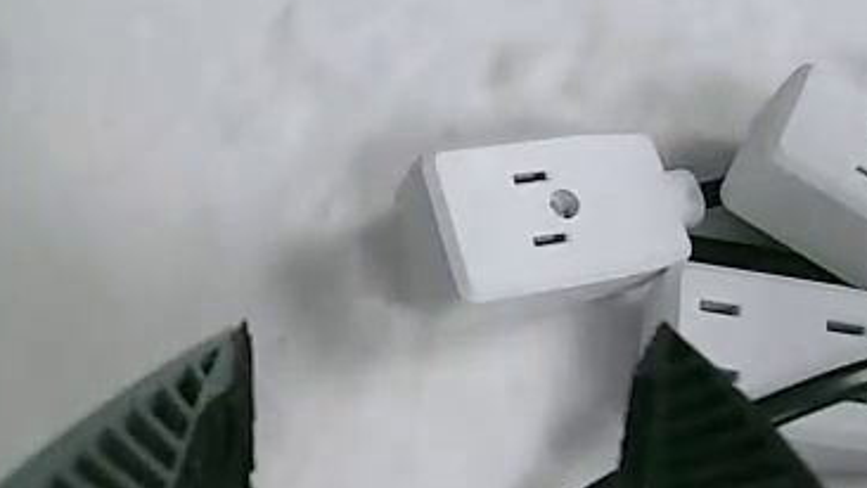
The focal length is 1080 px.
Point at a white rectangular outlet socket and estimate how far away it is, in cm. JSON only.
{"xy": [576, 216], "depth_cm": 17.0}
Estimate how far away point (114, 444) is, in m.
0.103
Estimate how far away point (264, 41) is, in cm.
21.0
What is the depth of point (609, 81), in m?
0.205
